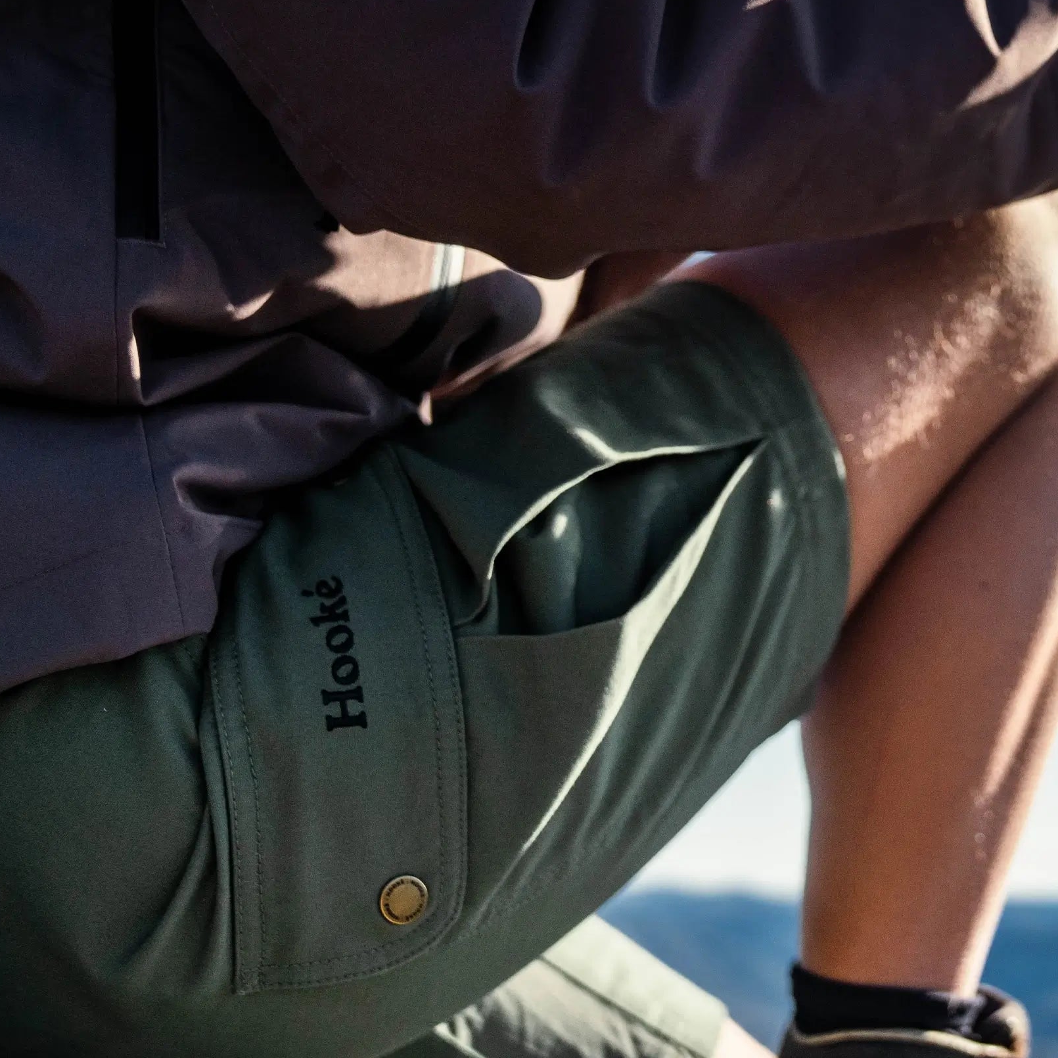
- the black sock distance from lens: 111.9 cm.
